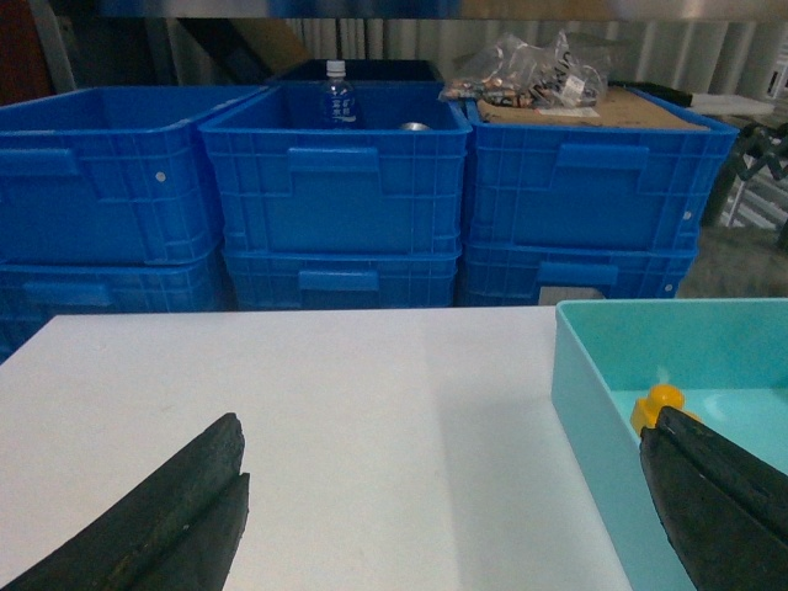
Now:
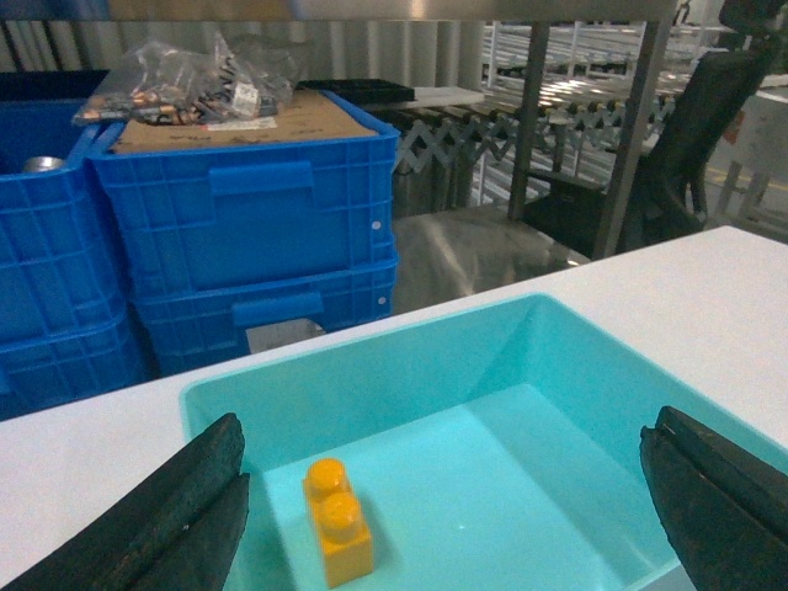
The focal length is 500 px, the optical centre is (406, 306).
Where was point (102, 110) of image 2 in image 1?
[461, 90]
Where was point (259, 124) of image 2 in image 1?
[582, 113]
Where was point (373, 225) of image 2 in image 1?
[684, 215]
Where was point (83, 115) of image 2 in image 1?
[445, 93]
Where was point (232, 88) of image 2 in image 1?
[563, 79]
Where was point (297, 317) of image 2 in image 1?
[590, 284]
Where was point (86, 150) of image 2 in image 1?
[467, 119]
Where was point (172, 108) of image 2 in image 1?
[513, 93]
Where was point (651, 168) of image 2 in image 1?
out of view
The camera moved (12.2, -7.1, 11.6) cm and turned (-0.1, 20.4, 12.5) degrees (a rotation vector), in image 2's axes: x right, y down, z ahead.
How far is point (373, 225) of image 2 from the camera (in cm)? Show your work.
Match in image 1: (684, 215)
Lens distortion: small
Corrected for the turn = (684, 215) rotated by (0.1, -20.4, -12.5) degrees = (461, 191)
Parallax in x = 461 − 373 = 88 px
Pixels from centre = 461 − 406 = 55 px
Depth = (focal length × move right − pixels from centre × move ahead) ÷ parallax = (500 × 12.2 − 55 × 11.6) ÷ 88 = (6100 − 638) ÷ 88 = 5462 ÷ 88 = 62.1 cm
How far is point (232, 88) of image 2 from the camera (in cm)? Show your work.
Match in image 1: (563, 79)
Lens distortion: small
Corrected for the turn = (563, 79) rotated by (0.1, -20.4, -12.5) degrees = (331, 76)
Parallax in x = 331 − 232 = 99 px
Pixels from centre = 331 − 406 = -75 px
Depth = (focal length × move right − pixels from centre × move ahead) ÷ parallax = (500 × 12.2 − (-75) × 11.6) ÷ 99 = (6100 − (-870)) ÷ 99 = 6970 ÷ 99 = 70.4 cm
